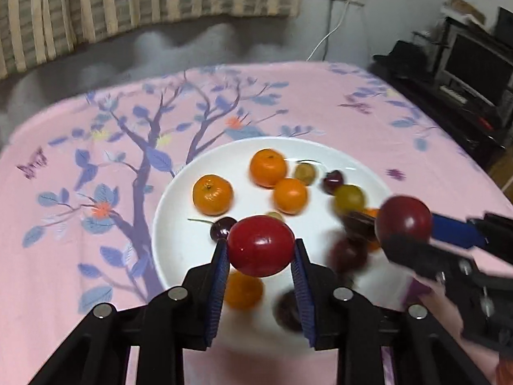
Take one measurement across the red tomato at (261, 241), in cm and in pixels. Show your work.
True size ≈ 3.2 cm
Endpoints: (261, 215), (261, 277)
Apparent size = 277 − 215 = 62 px
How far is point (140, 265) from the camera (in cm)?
22.1
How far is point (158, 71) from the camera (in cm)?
84.1
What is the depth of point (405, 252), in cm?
11.5
